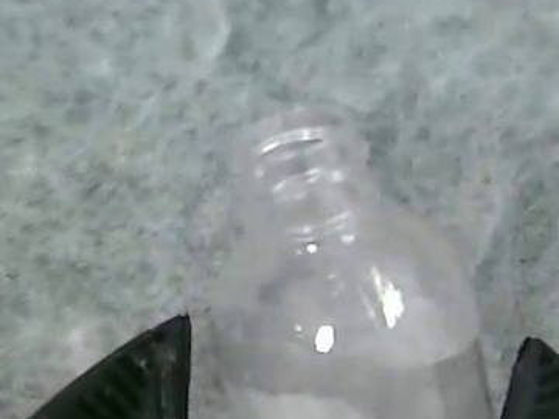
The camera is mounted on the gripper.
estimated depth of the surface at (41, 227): 13.8 centimeters
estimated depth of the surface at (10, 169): 13.3 centimeters
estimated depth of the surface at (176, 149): 13.3 centimeters
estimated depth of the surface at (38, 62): 12.6 centimeters
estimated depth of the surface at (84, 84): 12.8 centimeters
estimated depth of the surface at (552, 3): 12.6 centimeters
